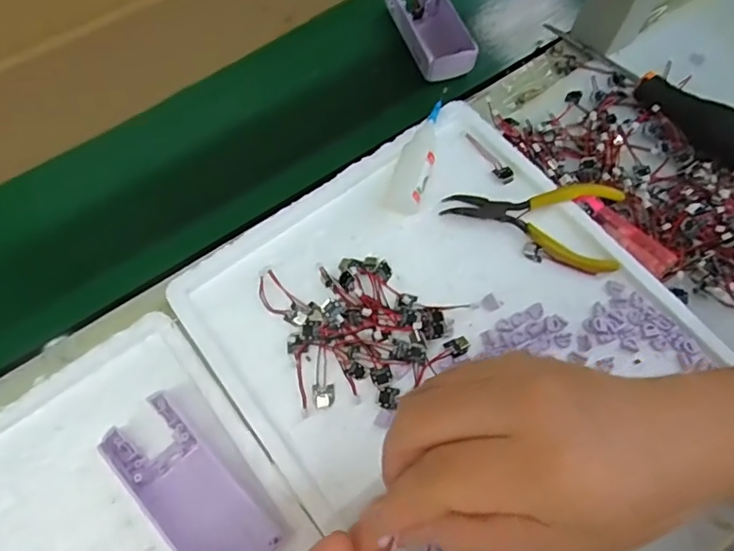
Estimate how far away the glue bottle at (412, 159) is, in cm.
38.6
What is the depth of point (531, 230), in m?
0.359
